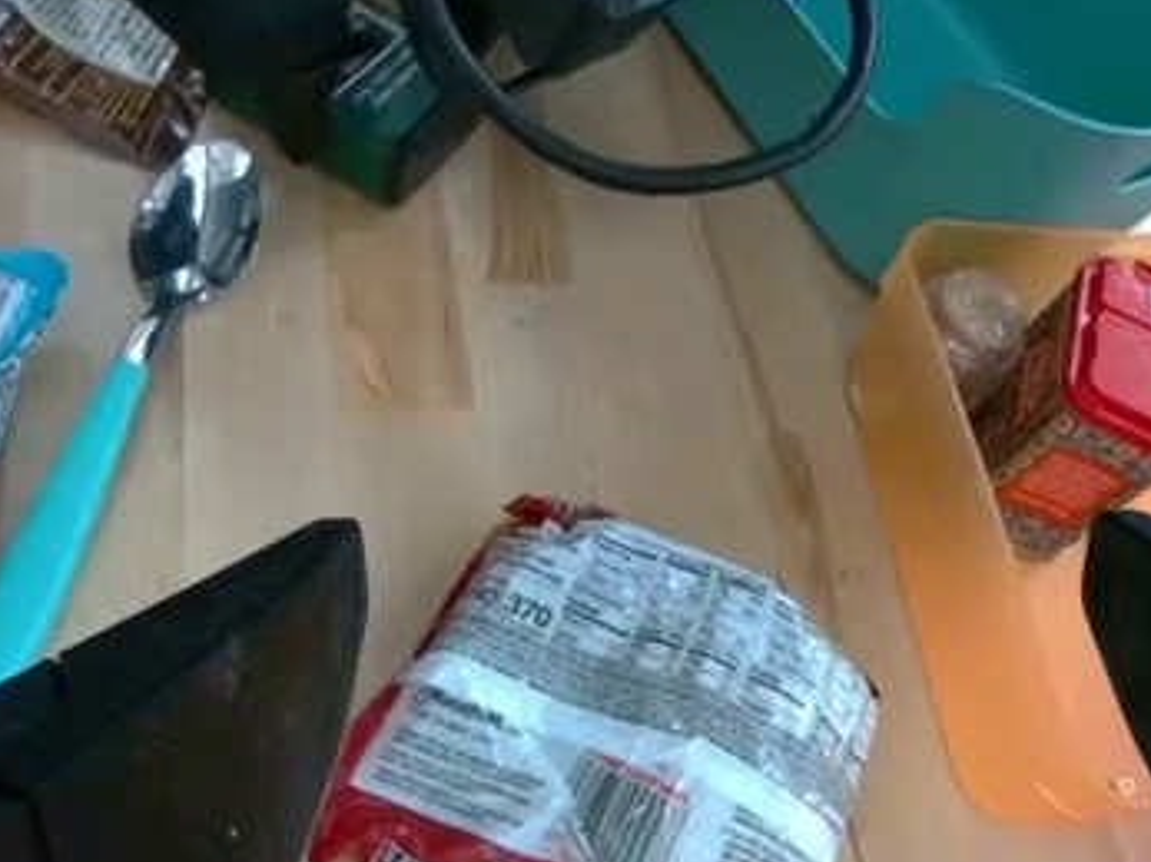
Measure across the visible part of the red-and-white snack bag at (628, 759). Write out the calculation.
Real size: about 11.8 cm
Edges: (405, 668), (840, 847)
Apparent size = sqrt((840 - 405)^2 + (847 - 668)^2) = 470 px
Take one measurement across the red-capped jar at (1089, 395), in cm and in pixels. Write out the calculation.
Real size: about 6.1 cm
Edges: (1038, 320), (1150, 484)
Apparent size = sqrt((1150 - 1038)^2 + (484 - 320)^2) = 199 px
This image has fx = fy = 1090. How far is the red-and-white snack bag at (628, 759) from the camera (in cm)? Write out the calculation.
Distance from the camera = focal length * real size / apparent size = 1090 * 11.8 / 470 = 27.4 cm
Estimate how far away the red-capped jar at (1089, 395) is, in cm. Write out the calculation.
Distance from the camera = focal length * real size / apparent size = 1090 * 6.1 / 199 = 33.4 cm
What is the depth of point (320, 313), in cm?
35.1
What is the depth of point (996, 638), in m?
0.305
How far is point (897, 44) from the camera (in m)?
0.507
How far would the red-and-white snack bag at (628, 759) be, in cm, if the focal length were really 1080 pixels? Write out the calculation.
Distance from the camera = focal length * real size / apparent size = 1080 * 11.8 / 470 = 27.1 cm
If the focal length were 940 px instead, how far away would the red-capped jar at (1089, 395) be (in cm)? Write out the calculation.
Distance from the camera = focal length * real size / apparent size = 940 * 6.1 / 199 = 28.8 cm
